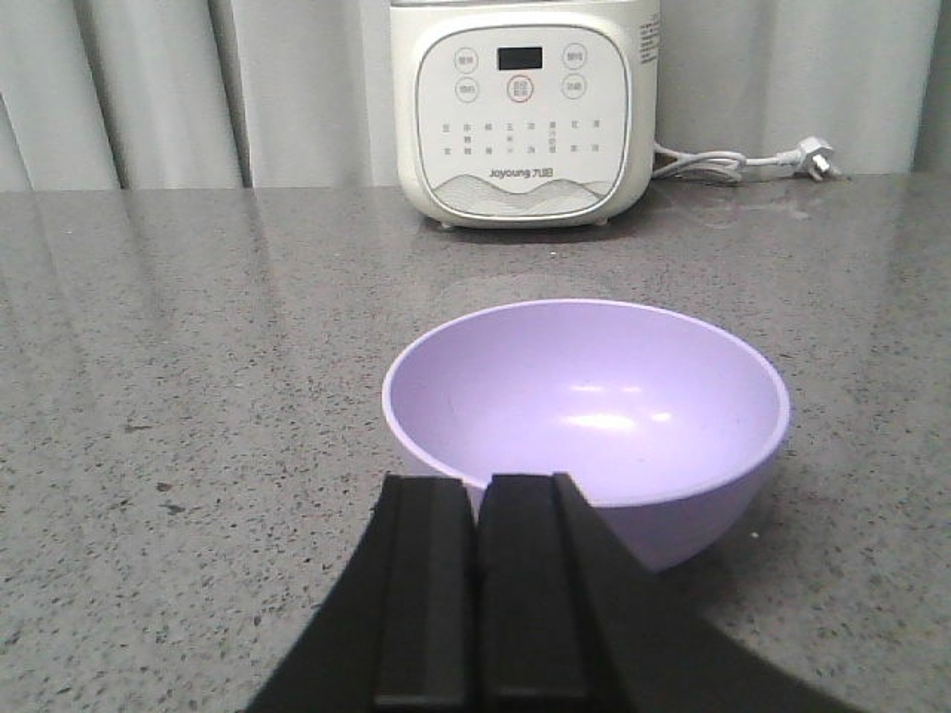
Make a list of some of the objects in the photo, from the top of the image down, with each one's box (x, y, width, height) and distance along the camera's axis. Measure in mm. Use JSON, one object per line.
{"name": "white rice cooker", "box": [391, 0, 269, 227], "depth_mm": 514}
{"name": "white power cord", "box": [652, 137, 189, 47], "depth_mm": 671}
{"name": "purple bowl", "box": [382, 299, 409, 271], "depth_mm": 293}

